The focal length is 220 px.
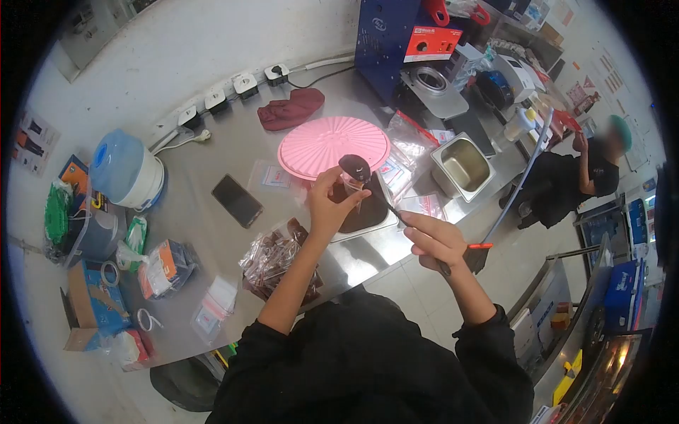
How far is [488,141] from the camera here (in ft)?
2.050

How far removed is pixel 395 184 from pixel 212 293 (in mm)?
567

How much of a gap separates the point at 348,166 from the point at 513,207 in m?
1.968

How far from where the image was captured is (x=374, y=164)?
0.479 meters

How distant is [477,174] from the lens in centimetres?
56.8

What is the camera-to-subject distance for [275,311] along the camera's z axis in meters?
0.320

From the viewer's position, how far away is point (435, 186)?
2.013ft

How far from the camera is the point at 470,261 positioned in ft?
4.218

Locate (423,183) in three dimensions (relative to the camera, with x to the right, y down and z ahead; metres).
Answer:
(0.264, -0.109, 0.649)

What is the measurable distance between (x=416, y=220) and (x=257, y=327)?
0.297m

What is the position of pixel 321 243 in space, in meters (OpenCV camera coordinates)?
(-0.029, 0.041, 0.344)

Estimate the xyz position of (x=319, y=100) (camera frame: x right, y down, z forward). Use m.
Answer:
(-0.065, -0.379, 0.626)

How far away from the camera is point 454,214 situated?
1.926ft

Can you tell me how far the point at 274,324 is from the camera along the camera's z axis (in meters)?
0.315

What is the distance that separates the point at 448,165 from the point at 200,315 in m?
0.861

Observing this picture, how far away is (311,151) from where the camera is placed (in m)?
0.514
